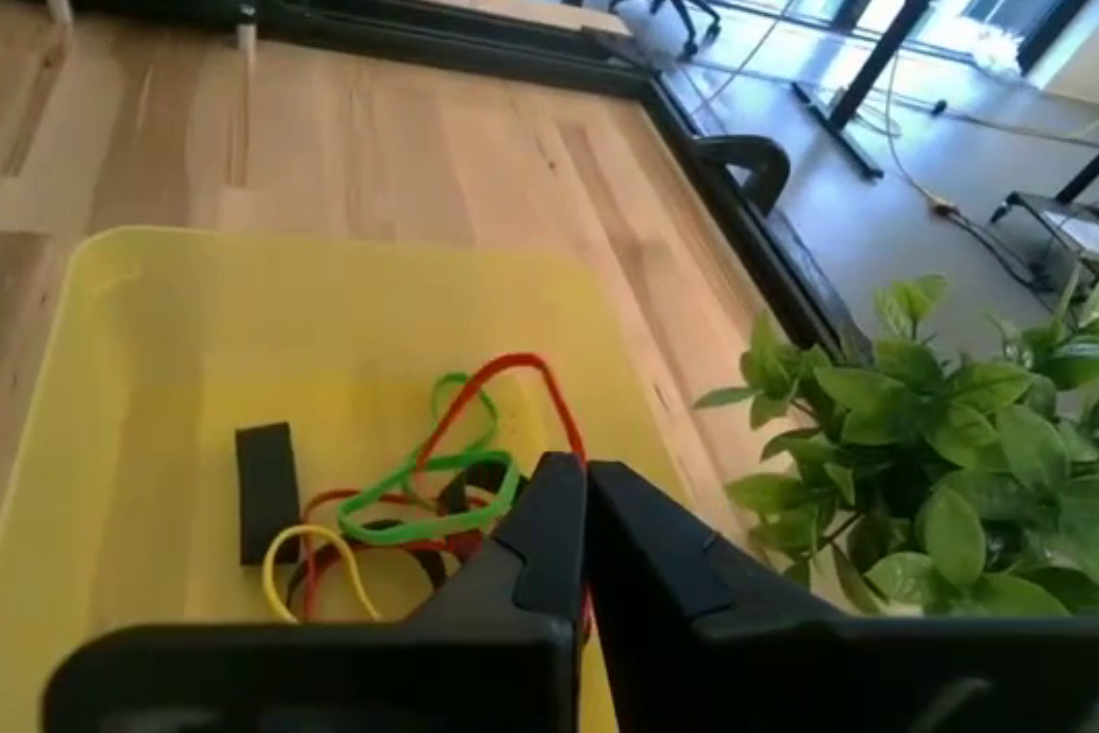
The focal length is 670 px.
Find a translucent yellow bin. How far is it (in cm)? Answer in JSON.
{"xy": [228, 332], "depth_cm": 26.1}
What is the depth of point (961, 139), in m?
3.409
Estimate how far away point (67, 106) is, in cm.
35.7
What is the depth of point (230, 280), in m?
0.246
